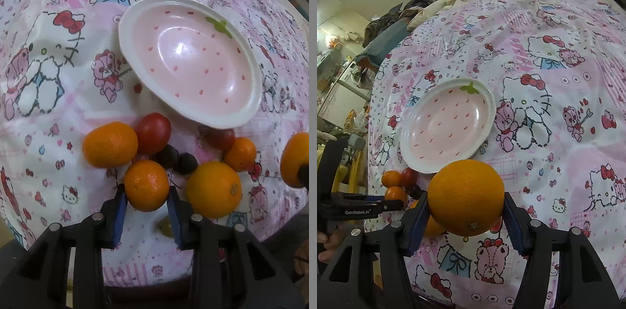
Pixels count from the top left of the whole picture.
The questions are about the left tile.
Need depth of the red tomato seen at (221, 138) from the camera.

Its depth is about 14.6 centimeters.

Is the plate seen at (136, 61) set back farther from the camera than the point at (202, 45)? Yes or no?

no

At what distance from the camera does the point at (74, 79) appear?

10.9 centimeters from the camera.

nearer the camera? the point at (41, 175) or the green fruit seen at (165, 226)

The point at (41, 175), I think.

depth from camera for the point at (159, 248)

The camera is 14.8 centimeters from the point at (159, 248).

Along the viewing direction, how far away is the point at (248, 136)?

Depth: 17.4 centimeters.

